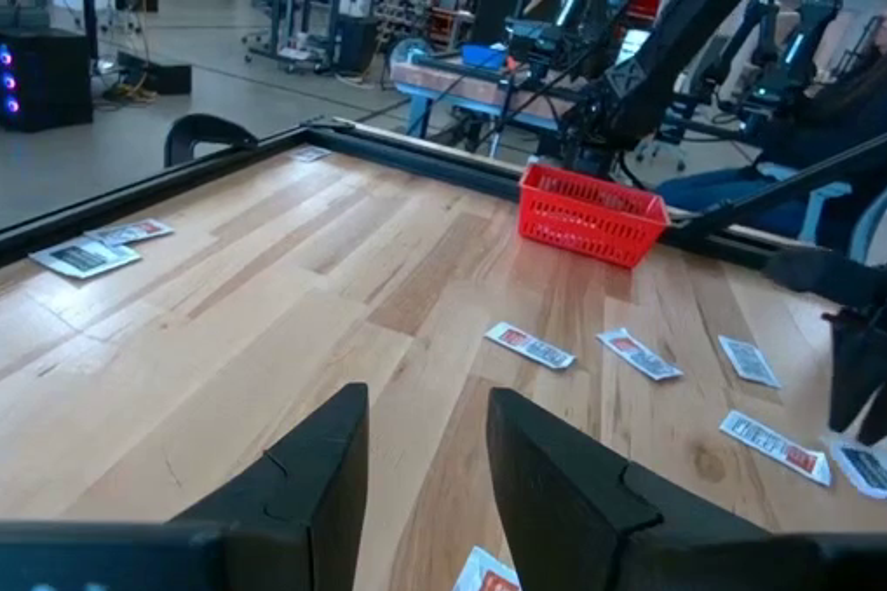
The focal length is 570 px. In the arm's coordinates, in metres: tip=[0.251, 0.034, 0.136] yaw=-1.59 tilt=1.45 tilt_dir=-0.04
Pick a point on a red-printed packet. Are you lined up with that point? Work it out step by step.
Red-printed packet: pixel (807, 461)
Where the gripper would land if lowered vertically: below the image
Gap right in the image ≈ 0.288 m
Gap up in the image ≈ 0.192 m
Image right, in the arm's axes = (cos(yaw), sin(yaw)) = (cos(-1.59), sin(-1.59)) = (-0.019, -1.000)
Image up, in the arm's axes = (-sin(yaw), cos(yaw)) = (1.000, -0.019)
Move = gap right × image right + gap up × image up = 0.288 × (-0.019, -1.000) + 0.192 × (1.000, -0.019) = (0.187, -0.292) m
New position = tip + move = (0.251, 0.034) + (0.187, -0.292) = (0.438, -0.258) m
Length of the move = √(0.187² + (-0.292)²) = 0.347 m
Lined up (within 0.02 m)? 0.347 ≥ 0.02, so no
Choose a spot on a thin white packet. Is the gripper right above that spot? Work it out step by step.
Thin white packet: pixel (506, 333)
Where the gripper would land if lowered vertically: below the image
Gap right in the image ≈ 0.103 m
Gap up in the image ≈ 0.290 m
Image right, in the arm's axes = (cos(yaw), sin(yaw)) = (cos(-1.59), sin(-1.59)) = (-0.019, -1.000)
Image up, in the arm's axes = (-sin(yaw), cos(yaw)) = (1.000, -0.019)
Move = gap right × image right + gap up × image up = 0.103 × (-0.019, -1.000) + 0.290 × (1.000, -0.019) = (0.288, -0.109) m
New position = tip + move = (0.251, 0.034) + (0.288, -0.109) = (0.539, -0.075) m
Length of the move = √(0.288² + (-0.109)²) = 0.308 m
Lined up (within 0.02 m)? 0.308 ≥ 0.02, so no
